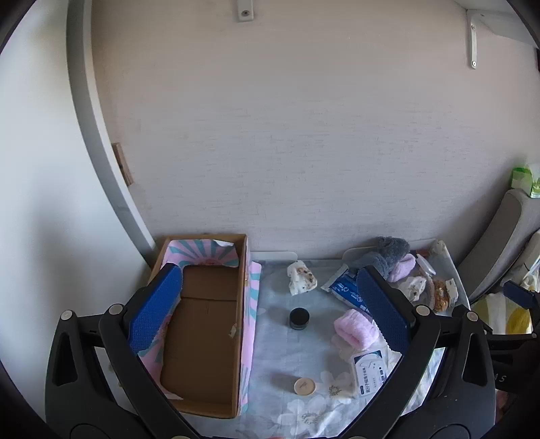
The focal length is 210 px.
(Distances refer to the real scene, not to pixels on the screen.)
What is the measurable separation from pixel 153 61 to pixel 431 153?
495 millimetres

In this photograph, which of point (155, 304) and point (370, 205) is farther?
point (370, 205)

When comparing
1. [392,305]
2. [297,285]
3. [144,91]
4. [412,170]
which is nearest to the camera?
[392,305]

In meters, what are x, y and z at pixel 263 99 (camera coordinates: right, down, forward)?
(-0.009, -0.168, 0.255)

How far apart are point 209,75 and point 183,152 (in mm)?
130

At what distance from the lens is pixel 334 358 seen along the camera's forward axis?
0.966 feet

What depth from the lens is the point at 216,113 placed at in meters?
0.27

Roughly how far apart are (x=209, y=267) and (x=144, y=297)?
0.41 meters

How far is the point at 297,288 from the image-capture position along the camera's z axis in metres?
0.41

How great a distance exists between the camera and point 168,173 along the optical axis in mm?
329

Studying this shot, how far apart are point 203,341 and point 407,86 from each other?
0.56m

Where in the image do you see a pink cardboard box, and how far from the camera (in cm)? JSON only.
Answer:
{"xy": [203, 338], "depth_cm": 33.3}

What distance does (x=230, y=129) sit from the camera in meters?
0.28

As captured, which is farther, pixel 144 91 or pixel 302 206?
pixel 302 206

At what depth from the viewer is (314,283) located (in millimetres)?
413

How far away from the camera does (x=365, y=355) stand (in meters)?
0.29

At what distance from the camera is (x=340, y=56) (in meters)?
0.21

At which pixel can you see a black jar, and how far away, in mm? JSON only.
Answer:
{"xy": [299, 318], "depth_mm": 344}

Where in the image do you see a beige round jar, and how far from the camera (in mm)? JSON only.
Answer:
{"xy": [304, 386], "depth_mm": 259}

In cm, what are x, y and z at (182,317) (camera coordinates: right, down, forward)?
(-17.8, 20.0, 36.4)
